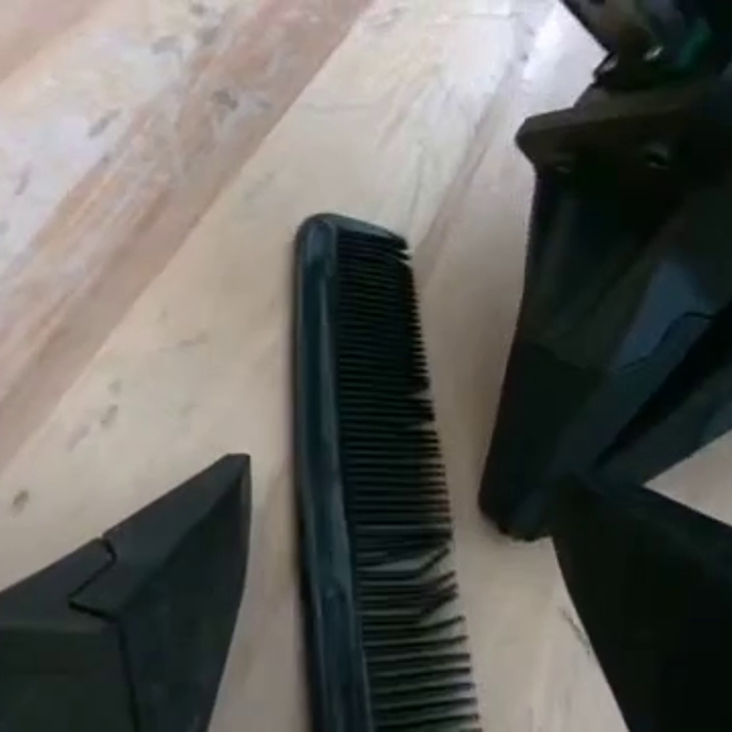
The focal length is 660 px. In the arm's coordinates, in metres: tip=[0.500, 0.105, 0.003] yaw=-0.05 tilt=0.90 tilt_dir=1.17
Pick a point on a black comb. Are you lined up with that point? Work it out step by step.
Black comb: pixel (371, 468)
Where the gripper would land if lowered vertically: (373, 494)
Gap right in the picture ≈ 0.000 m
Gap up in the picture ≈ 0.005 m
Picture right, in the arm's axes = (cos(yaw), sin(yaw)) = (cos(-0.05), sin(-0.05)) = (0.999, -0.050)
Picture up, in the arm's axes = (-sin(yaw), cos(yaw)) = (0.050, 0.999)
Move = gap right * picture right + gap up * picture up = 0.000 * (0.999, -0.050) + 0.005 * (0.050, 0.999) = (0.000, 0.005) m
New position = tip + move = (0.500, 0.105) + (0.000, 0.005) = (0.500, 0.110) m
Distance to move = sqrt(0.000^2 + 0.005^2) = 0.005 m
Lined up (within 0.02 m)? 0.005 < 0.02, so yes
